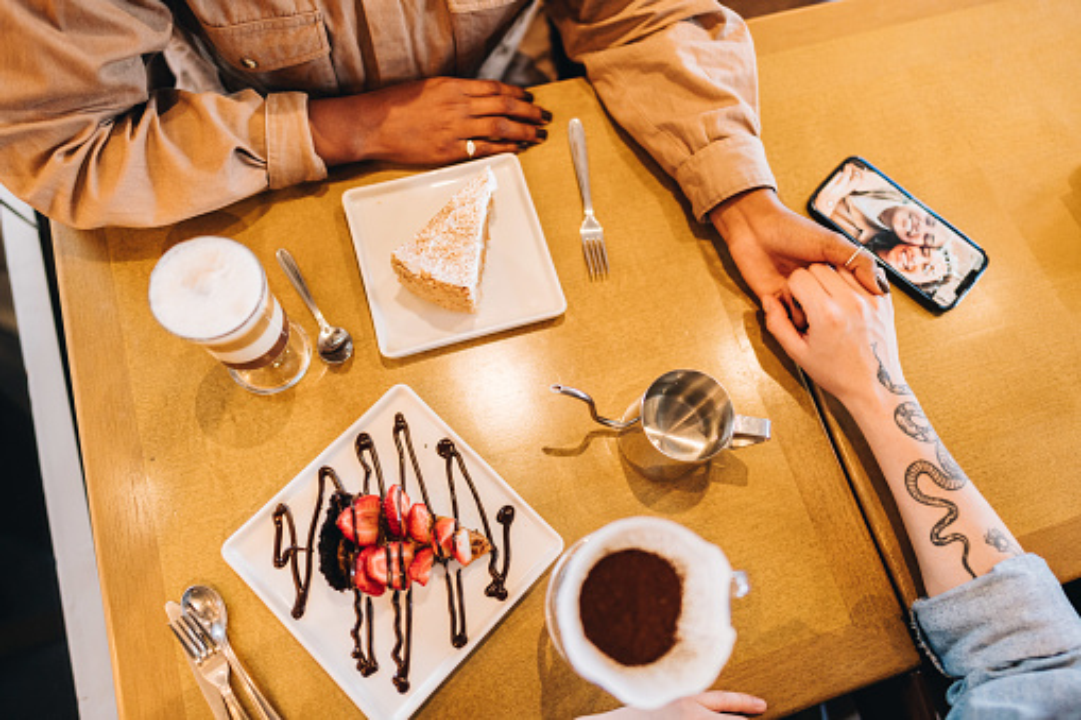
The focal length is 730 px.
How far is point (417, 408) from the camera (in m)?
0.54
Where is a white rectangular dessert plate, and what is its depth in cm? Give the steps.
Position in the image: (504, 262)
Opposite edges: (353, 245), (555, 272)
Span in the image = sqrt((555 - 353)^2 + (272 - 245)^2) = 204 px
Actual span ≈ 16.2 cm
Distance from the camera = focal length * actual span / span in the image = 730 * 16.2 / 204 = 58.0 cm
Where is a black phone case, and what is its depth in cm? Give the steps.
Position in the image: (886, 266)
Opposite edges: (825, 179), (967, 294)
Span in the image = sqrt((967 - 825)^2 + (294 - 179)^2) = 183 px
Actual span ≈ 14.7 cm
Distance from the camera = focal length * actual span / span in the image = 730 * 14.7 / 183 = 58.6 cm
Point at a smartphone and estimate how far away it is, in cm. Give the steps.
Position in the image: (899, 234)
Opposite edges: (827, 179), (971, 287)
Span in the image = sqrt((971 - 827)^2 + (287 - 179)^2) = 180 px
Actual span ≈ 15.0 cm
Distance from the camera = focal length * actual span / span in the image = 730 * 15.0 / 180 = 60.8 cm
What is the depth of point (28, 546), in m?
0.80
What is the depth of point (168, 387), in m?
0.54
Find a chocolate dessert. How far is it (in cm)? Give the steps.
Position in the image: (391, 546)
Opposite edges: (275, 549), (508, 546)
Span in the image = sqrt((508 - 275)^2 + (549 - 546)^2) = 233 px
Actual span ≈ 15.9 cm
Distance from the camera = focal length * actual span / span in the image = 730 * 15.9 / 233 = 49.8 cm
